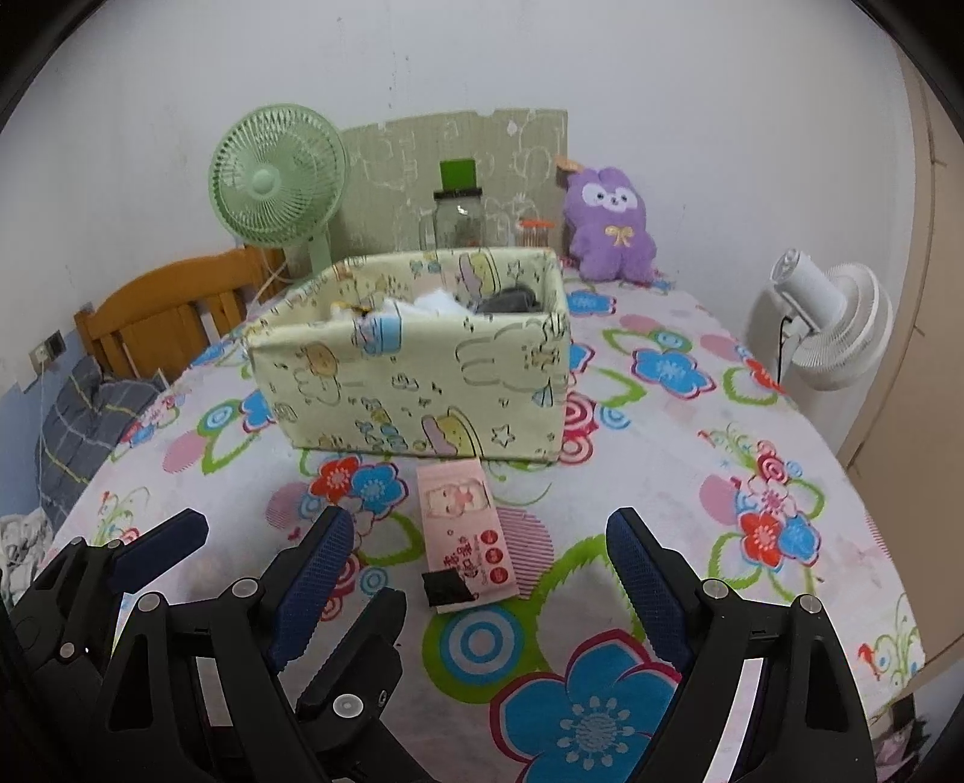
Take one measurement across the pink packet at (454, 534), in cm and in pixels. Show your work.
True size: about 4.0 cm
Opposite edges: (424, 540), (500, 526)
Size in pixels = sqrt((500 - 424)^2 + (540 - 526)^2) = 77 px
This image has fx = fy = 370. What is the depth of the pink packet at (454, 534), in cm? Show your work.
Distance from the camera = focal length * true size / size in pixels = 370 * 4.0 / 77 = 19.2 cm
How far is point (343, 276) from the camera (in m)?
0.30
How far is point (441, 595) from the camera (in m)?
0.16
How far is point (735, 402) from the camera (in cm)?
26.3
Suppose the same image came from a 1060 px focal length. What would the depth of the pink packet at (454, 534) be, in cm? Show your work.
Distance from the camera = focal length * true size / size in pixels = 1060 * 4.0 / 77 = 55.1 cm
